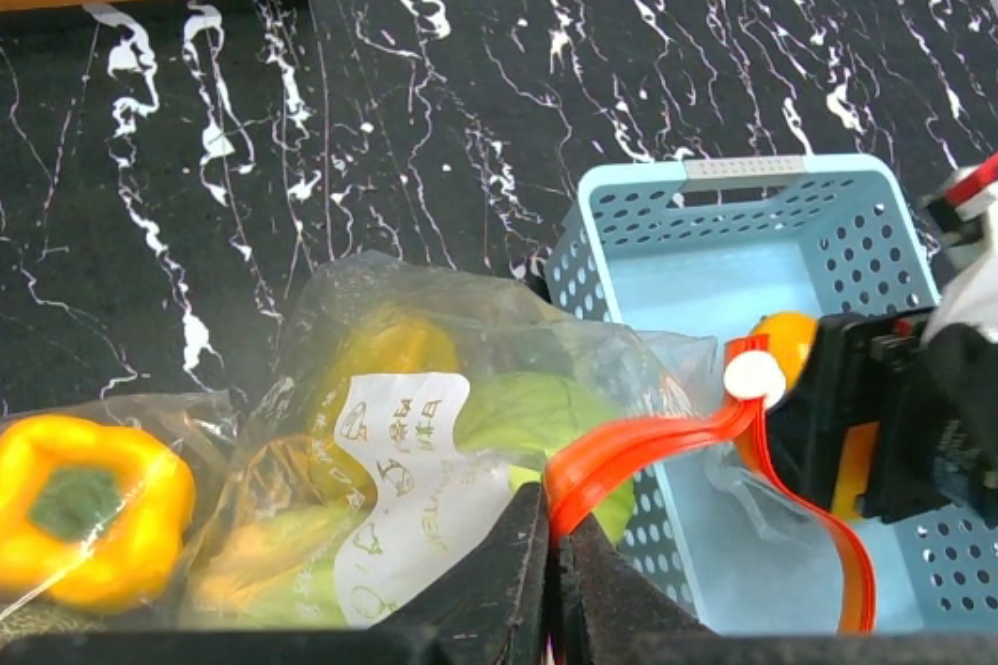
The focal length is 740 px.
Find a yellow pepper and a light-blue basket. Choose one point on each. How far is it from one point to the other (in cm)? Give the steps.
Yellow pepper: at (83, 506), depth ~ 26.0 cm
Light-blue basket: at (694, 245), depth ~ 46.3 cm
Offset in the image plane ~ 28.9 cm
Depth offset = 46.3 - 26.0 = 20.3 cm
Distance = sqrt(offset in the image plane**2 + depth offset**2) = sqrt(28.9**2 + 20.3**2) = 35.3 cm
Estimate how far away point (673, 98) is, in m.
0.50
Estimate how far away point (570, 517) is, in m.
0.12
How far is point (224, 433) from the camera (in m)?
0.34
